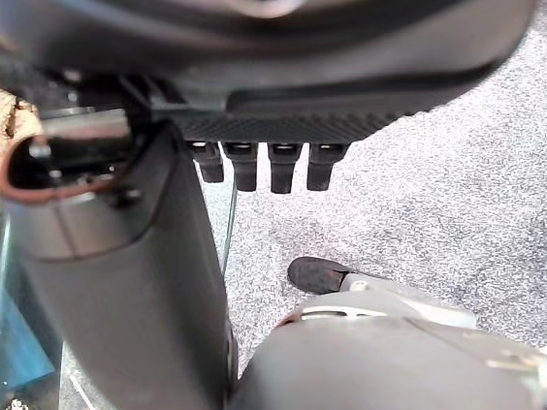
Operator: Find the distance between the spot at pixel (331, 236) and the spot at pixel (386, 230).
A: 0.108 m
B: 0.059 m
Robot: A
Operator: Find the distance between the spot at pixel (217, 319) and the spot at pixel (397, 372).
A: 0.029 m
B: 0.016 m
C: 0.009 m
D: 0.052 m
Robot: D
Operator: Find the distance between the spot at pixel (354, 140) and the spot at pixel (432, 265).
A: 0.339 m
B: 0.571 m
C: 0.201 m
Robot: B
